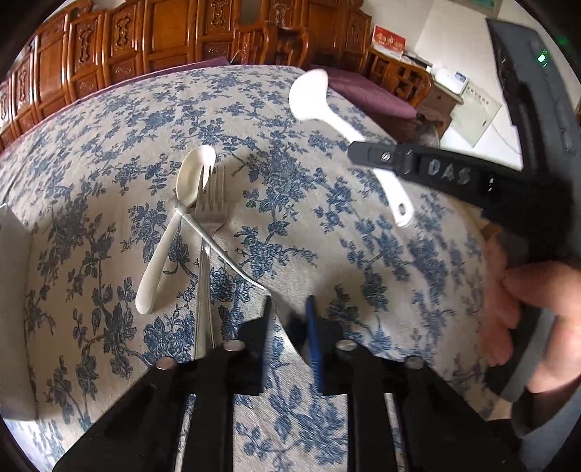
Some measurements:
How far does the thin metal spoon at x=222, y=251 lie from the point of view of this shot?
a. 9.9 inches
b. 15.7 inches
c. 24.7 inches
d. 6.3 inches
d
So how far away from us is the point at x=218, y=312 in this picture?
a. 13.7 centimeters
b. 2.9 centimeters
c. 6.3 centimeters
a
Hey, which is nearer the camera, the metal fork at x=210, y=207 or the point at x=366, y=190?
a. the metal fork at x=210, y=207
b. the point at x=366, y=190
a
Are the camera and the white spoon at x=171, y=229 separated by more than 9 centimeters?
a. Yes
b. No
a
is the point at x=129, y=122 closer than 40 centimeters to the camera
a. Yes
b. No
a
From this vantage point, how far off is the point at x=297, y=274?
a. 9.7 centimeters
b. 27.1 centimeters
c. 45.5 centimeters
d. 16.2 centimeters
d
